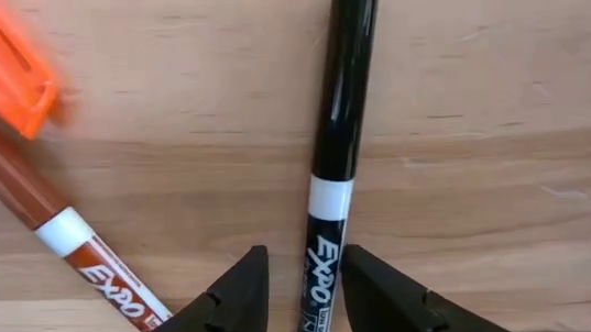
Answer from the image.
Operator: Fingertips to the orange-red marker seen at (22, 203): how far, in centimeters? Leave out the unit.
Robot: 8.0
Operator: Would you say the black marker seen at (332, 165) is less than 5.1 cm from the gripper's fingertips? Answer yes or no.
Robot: yes
